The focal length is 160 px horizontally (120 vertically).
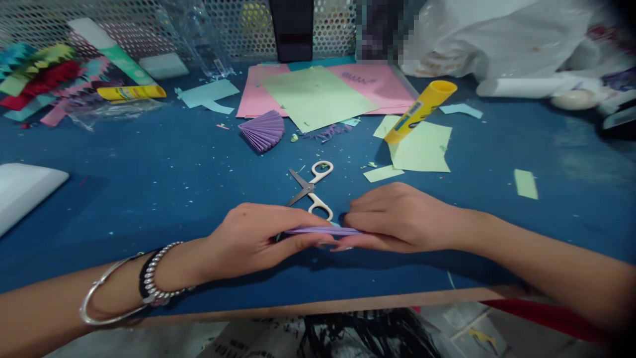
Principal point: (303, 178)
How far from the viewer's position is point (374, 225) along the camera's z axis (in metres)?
0.114

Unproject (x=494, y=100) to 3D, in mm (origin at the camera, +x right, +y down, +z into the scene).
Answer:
(348, -189, 284)

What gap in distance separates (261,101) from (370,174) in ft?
0.845

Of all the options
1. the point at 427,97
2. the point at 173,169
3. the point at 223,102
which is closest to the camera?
the point at 427,97

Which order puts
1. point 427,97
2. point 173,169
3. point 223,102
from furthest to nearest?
point 223,102 → point 173,169 → point 427,97

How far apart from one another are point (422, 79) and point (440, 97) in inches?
9.92

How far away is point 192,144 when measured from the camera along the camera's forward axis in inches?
9.58

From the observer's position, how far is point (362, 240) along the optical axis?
0.390 feet

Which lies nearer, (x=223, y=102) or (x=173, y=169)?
(x=173, y=169)

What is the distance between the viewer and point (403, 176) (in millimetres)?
211

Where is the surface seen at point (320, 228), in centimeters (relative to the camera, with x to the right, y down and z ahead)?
(1.3, 5.2, 12.2)

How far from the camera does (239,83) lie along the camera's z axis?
0.320 m

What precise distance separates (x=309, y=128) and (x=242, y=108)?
13.5cm

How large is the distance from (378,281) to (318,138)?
24.3 centimetres

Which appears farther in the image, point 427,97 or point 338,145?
point 338,145

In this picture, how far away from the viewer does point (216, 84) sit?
12.60 inches

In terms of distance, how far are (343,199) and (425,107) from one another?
0.528 ft

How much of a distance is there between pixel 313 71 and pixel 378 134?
0.246 metres

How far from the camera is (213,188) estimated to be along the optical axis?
0.206 m

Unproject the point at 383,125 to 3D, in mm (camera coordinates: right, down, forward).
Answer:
(129, -115, 256)

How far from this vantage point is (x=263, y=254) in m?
0.116

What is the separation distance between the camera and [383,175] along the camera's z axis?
0.694ft
